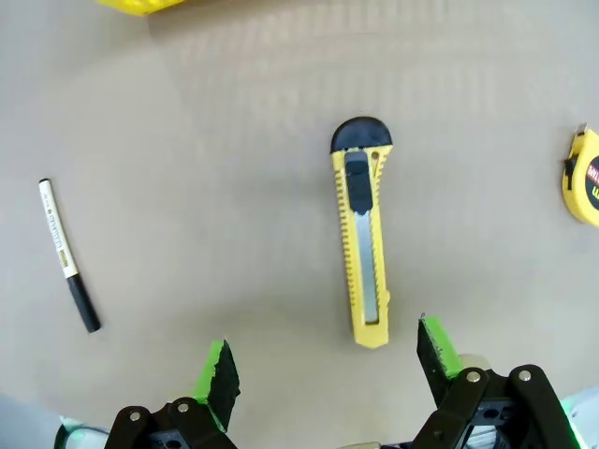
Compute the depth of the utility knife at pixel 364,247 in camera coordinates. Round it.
0.20 meters
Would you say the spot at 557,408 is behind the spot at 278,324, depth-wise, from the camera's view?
no
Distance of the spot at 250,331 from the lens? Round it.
0.23 meters
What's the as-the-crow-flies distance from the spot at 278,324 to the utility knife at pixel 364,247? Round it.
0.08 meters
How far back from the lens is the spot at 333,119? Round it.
0.20 meters
